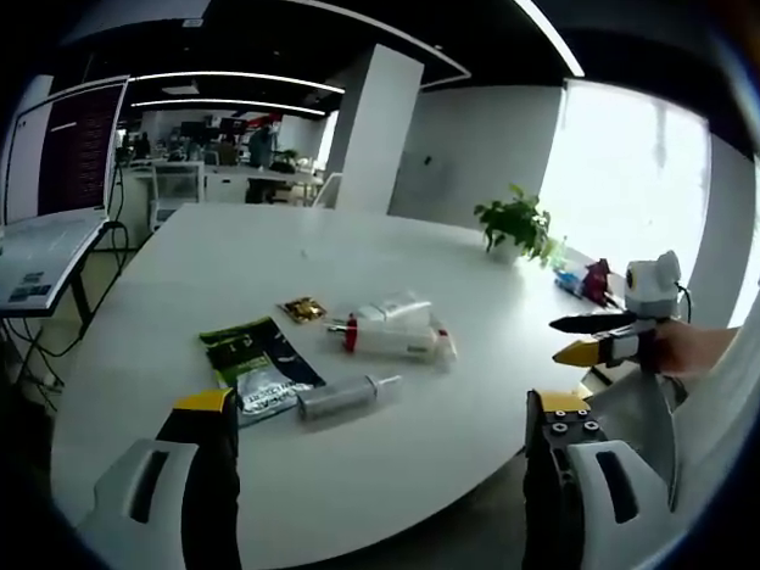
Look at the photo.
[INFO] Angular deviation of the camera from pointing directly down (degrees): 65 degrees
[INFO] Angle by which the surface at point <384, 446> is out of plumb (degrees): 90 degrees
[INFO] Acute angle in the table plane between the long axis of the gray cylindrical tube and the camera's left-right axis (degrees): 32 degrees
